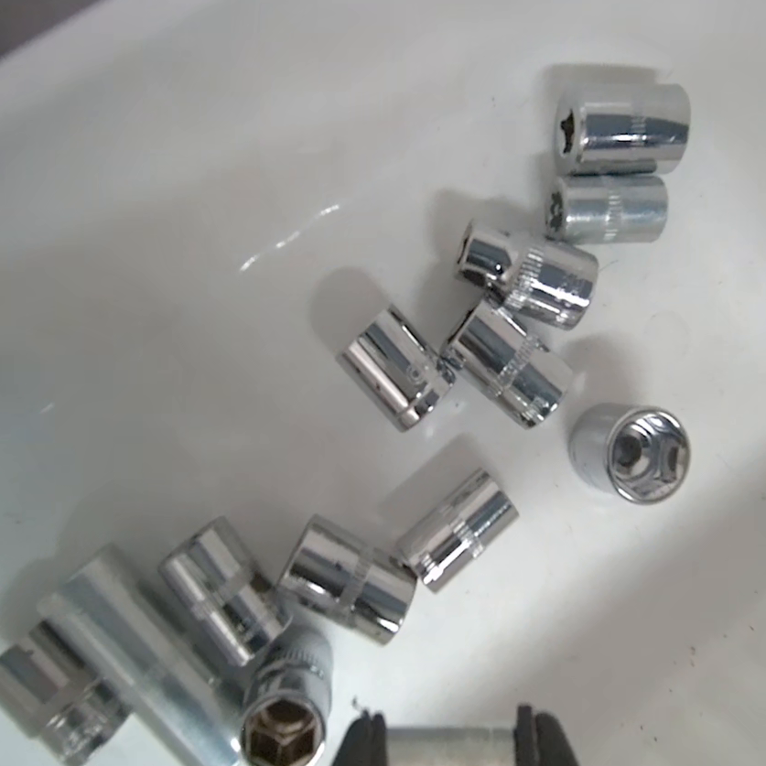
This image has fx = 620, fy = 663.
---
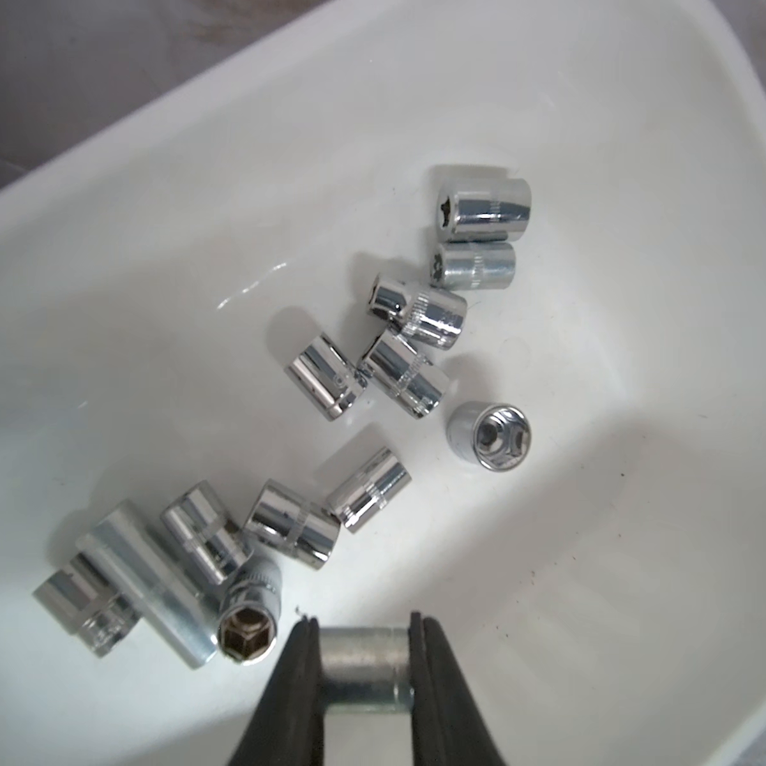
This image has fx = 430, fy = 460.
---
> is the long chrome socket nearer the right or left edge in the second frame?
Left
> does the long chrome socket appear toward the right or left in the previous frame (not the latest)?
Left
